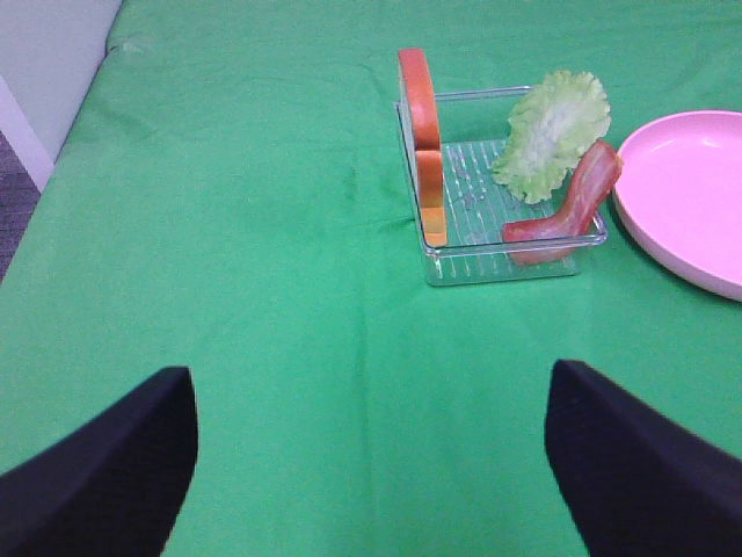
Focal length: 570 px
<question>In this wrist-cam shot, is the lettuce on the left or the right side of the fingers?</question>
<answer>That's right.</answer>
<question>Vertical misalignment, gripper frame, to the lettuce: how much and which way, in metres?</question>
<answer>Go 0.009 m up.</answer>
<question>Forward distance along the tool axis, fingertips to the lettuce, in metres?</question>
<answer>0.386 m.</answer>
